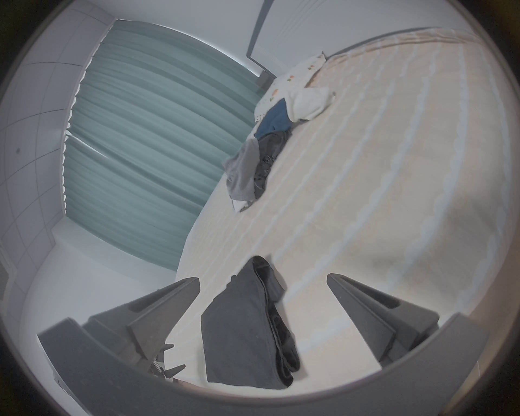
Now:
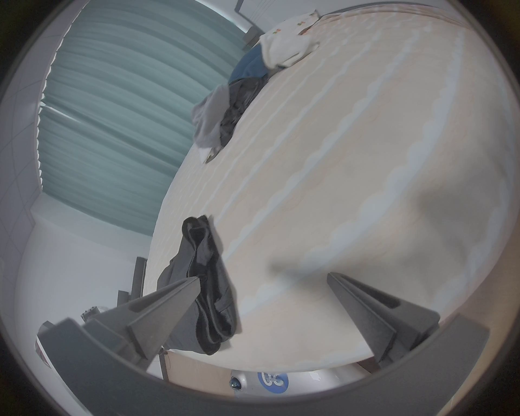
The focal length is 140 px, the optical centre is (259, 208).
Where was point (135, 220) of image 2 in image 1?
[158, 253]
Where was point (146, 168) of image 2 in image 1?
[172, 206]
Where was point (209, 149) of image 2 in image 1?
[245, 201]
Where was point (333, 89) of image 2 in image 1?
[361, 157]
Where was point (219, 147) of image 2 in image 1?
[253, 199]
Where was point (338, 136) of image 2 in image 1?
[371, 209]
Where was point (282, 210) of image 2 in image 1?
[330, 271]
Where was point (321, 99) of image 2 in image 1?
[351, 168]
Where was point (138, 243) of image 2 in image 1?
[160, 276]
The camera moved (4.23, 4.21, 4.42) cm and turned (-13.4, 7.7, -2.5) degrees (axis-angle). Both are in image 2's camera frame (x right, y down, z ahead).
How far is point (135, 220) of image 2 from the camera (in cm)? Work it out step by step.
Same point in image 1: (158, 253)
Lens distortion: too large to triangulate
Depth by eye ~ 189.3 cm
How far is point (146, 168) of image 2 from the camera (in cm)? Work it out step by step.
Same point in image 1: (172, 206)
Lens distortion: too large to triangulate
Depth by eye ~ 144.9 cm
